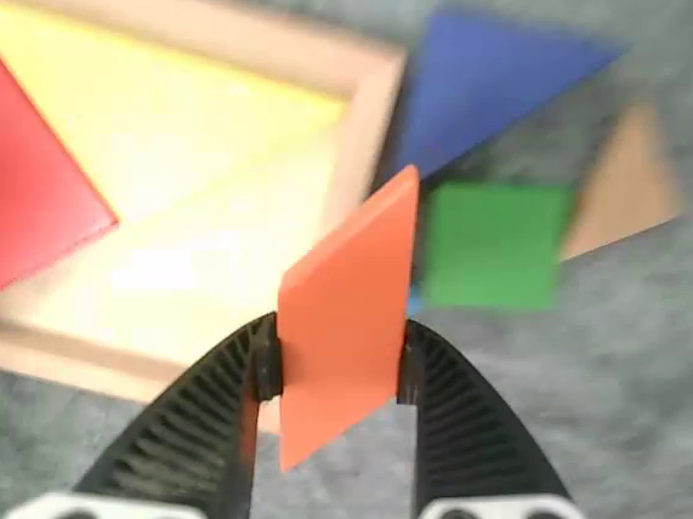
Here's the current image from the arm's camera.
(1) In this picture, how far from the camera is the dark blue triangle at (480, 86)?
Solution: around 14.6 cm
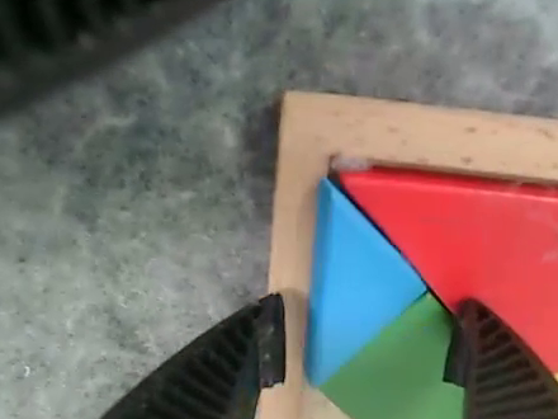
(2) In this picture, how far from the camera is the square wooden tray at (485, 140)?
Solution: around 11.5 cm
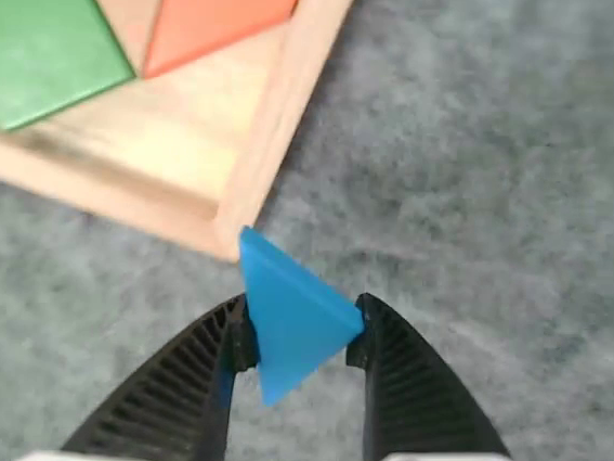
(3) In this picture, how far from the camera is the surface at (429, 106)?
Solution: around 12.5 cm
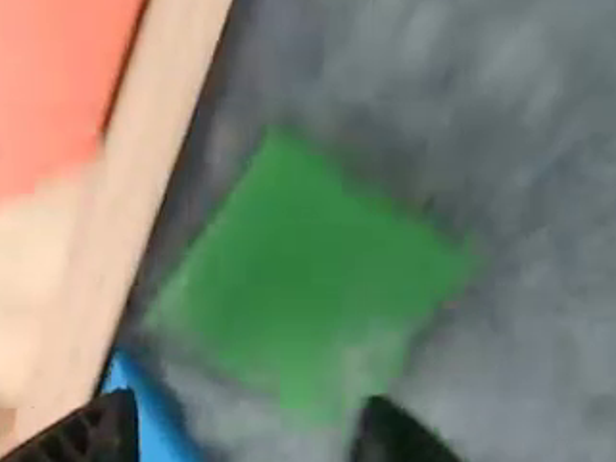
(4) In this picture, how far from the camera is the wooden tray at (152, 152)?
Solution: around 12.8 cm
